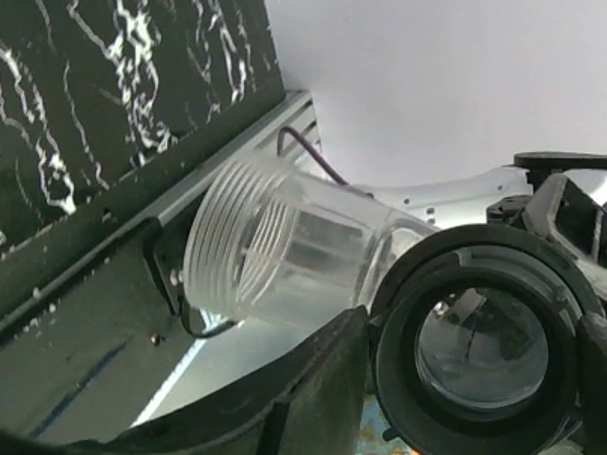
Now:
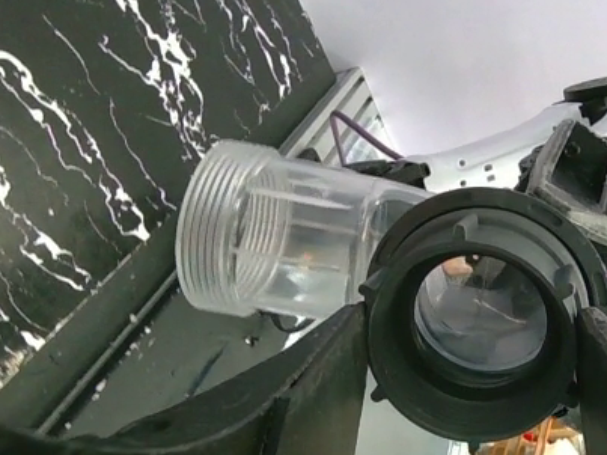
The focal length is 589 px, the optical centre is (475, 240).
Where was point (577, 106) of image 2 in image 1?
[524, 172]
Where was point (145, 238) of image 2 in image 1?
[70, 212]
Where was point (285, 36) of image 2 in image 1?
[248, 45]
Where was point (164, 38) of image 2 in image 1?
[133, 16]
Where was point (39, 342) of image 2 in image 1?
out of view
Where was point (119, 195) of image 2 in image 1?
[54, 161]
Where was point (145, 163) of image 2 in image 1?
[87, 135]
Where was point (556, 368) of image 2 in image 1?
moved
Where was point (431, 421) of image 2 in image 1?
moved
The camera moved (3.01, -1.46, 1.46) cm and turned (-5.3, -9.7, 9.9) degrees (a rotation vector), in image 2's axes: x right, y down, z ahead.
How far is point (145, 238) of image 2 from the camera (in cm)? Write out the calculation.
In image 1: (70, 212)
Lens distortion: small
With the camera's turn undone = (70, 212) rotated by (5.3, 9.7, -9.9) degrees = (198, 218)
Shift in x = 198 - 145 = 53 px
Pixels from centre = 198 - 475 = -277 px
Depth = (focal length * move right - pixels from centre * move ahead) / shift = (589 * 3.01 - (-277) * 1.46) / 53 = (1772.89 - (-404.42)) / 53 = 2177.31 / 53 = 41.1 cm
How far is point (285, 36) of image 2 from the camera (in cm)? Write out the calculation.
In image 1: (248, 45)
Lens distortion: small
With the camera's turn undone = (248, 45) rotated by (5.3, 9.7, -9.9) degrees = (317, 28)
Shift in x = 317 - 285 = 32 px
Pixels from centre = 317 - 475 = -158 px
Depth = (focal length * move right - pixels from centre * move ahead) / shift = (589 * 3.01 - (-158) * 1.46) / 32 = (1772.89 - (-230.68)) / 32 = 2003.57 / 32 = 62.6 cm
